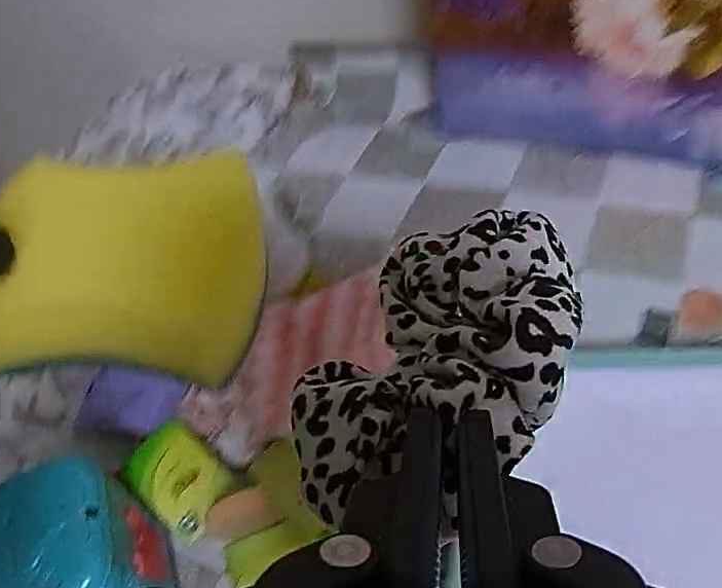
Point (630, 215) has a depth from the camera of 39.1 centimetres.
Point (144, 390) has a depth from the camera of 38.6 centimetres.
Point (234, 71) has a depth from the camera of 68.2 centimetres.
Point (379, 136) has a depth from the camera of 52.5 centimetres.
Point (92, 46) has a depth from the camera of 82.0 centimetres.
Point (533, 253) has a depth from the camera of 14.1 centimetres.
